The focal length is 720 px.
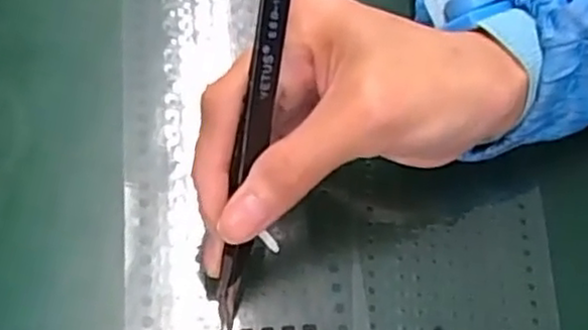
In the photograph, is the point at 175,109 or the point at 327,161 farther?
the point at 175,109

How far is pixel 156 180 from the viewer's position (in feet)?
0.85

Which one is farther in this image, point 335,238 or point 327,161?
point 335,238

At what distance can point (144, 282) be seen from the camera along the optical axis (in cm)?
24.1

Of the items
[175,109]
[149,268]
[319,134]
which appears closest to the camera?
[319,134]

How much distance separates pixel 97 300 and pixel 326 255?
89 millimetres

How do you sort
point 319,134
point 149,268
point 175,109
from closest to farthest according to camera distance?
point 319,134
point 149,268
point 175,109

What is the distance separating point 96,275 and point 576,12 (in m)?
0.17

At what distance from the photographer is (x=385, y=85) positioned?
0.659 feet

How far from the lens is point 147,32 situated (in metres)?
0.29

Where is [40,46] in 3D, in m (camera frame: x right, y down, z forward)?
(-0.099, -0.046, 0.275)

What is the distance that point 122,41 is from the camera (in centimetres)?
28.2

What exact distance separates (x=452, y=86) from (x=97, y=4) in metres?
0.15

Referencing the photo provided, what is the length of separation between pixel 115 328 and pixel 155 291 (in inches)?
0.70

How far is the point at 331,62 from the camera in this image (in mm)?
206

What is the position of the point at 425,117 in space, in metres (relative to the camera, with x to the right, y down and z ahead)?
(0.037, -0.013, 0.205)

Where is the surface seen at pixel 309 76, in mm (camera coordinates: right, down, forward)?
(4, -26, 209)

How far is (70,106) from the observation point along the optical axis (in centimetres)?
26.5

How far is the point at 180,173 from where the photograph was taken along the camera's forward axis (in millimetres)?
259

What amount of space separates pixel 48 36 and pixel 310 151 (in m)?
0.14

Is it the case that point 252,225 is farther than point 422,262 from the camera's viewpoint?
No

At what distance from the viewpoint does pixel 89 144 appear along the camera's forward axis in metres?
0.26

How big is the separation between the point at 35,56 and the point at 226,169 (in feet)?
0.37
